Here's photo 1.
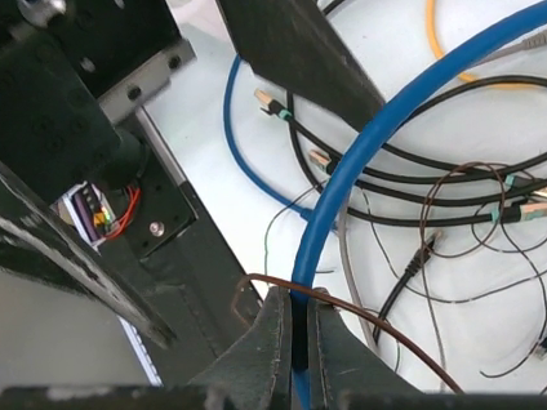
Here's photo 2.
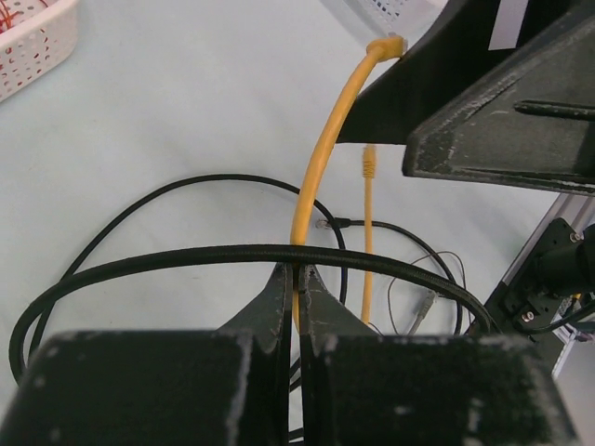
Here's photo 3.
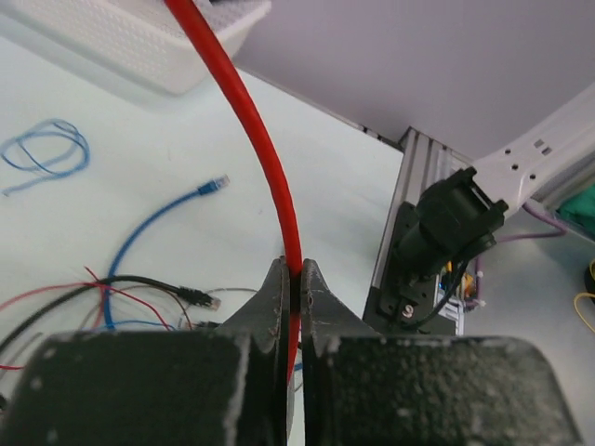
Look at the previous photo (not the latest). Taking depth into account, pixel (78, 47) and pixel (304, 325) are 44.6 cm apart.
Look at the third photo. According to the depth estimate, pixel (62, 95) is 46.8 cm from the camera.
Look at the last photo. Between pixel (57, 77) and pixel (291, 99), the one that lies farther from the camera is pixel (291, 99).
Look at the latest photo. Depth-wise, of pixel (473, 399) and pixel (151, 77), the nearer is pixel (473, 399).
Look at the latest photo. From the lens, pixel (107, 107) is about 48.1 cm away.
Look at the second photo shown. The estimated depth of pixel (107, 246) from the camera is 33.8 cm.
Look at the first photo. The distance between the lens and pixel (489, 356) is 35.8 cm.
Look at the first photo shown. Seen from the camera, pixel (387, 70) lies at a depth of 45.2 cm.
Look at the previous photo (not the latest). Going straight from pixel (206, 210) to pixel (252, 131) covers 11.4 cm.
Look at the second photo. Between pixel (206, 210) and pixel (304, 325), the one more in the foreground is pixel (304, 325).
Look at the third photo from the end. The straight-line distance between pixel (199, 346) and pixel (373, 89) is 34.8 cm.
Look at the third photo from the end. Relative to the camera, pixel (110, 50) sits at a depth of 19.0 cm.
